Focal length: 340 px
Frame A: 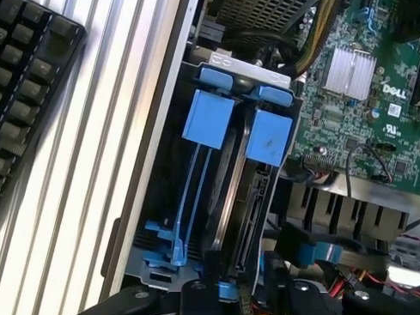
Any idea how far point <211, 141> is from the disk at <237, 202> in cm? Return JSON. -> {"estimate_cm": 3.7}
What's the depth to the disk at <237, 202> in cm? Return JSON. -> {"estimate_cm": 18.5}
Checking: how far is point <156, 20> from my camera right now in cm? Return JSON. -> {"estimate_cm": 32.9}
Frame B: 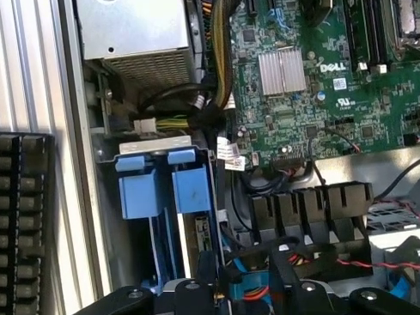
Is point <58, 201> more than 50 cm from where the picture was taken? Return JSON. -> {"estimate": false}
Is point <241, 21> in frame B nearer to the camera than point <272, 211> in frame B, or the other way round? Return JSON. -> {"estimate": "point <272, 211> in frame B"}
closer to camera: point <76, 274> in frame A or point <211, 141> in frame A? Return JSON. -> {"estimate": "point <211, 141> in frame A"}
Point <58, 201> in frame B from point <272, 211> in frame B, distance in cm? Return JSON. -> {"estimate_cm": 23.8}
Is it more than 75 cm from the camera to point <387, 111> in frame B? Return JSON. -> {"estimate": false}
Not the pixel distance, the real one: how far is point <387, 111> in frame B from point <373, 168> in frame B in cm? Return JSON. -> {"estimate_cm": 6.3}
